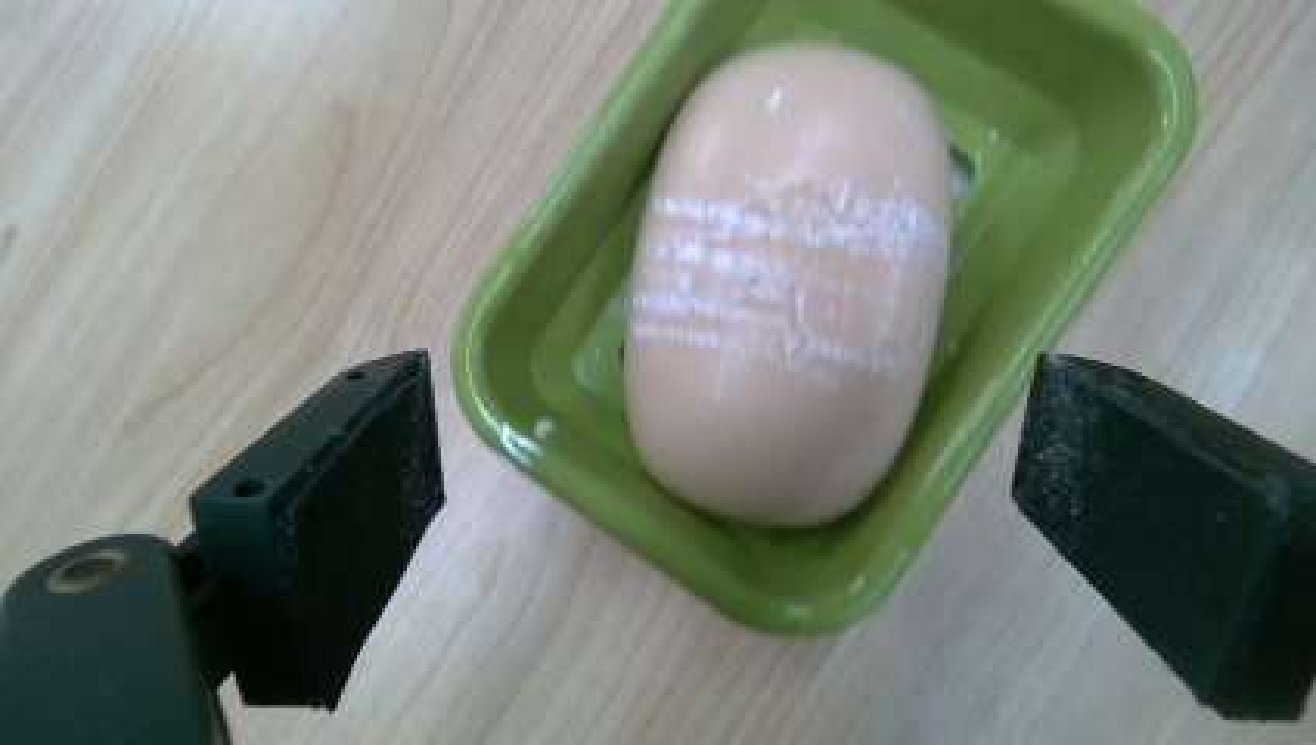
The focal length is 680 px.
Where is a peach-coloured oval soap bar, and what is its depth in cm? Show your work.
Position in the image: (786, 274)
Edges: (741, 515), (835, 47)
Span in the image = sqrt((835 - 741)^2 + (515 - 47)^2) = 477 px
Real span ≈ 8.9 cm
Depth = focal length * real span / span in the image = 680 * 8.9 / 477 = 12.7 cm
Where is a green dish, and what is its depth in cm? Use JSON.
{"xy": [1056, 79], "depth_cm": 13.5}
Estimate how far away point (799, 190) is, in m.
0.117
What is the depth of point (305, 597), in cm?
6.5
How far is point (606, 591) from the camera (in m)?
0.156
